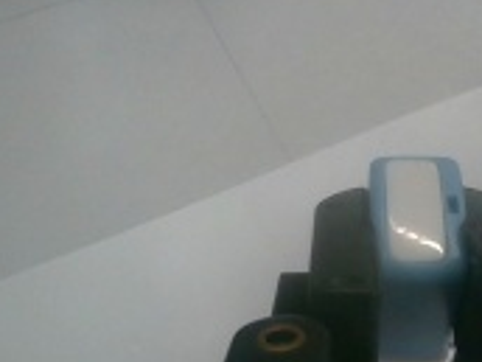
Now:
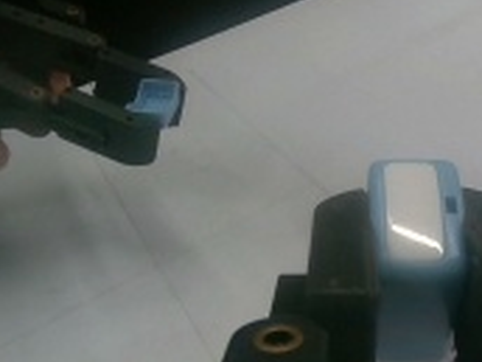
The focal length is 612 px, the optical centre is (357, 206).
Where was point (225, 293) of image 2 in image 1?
[278, 21]
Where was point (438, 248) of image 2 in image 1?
moved
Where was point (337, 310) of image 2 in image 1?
on the gripper
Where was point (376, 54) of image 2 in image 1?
out of view
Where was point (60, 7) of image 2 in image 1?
out of view
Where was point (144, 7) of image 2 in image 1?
out of view
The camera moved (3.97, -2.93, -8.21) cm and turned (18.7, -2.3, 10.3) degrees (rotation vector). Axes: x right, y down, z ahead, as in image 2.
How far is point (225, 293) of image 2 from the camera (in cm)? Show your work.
Match in image 1: (278, 21)
Lens distortion: small
Without the rotation = (278, 21) rotated by (-18.7, 2.3, -10.3) degrees = (293, 239)
Parallax in x = 293 - 225 = 68 px
Pixels from centre = 293 - 357 = -64 px
Depth = (focal length * move right - pixels from centre * move ahead) / parallax = (612 * 3.97 - (-64) * (-8.21)) / 68 = (2429.64 - 525.44) / 68 = 1904.2 / 68 = 28.0 cm
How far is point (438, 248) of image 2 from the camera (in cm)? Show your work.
Match in image 1: it moved, so can't triangulate
Estimated depth ≈ 8.8 cm
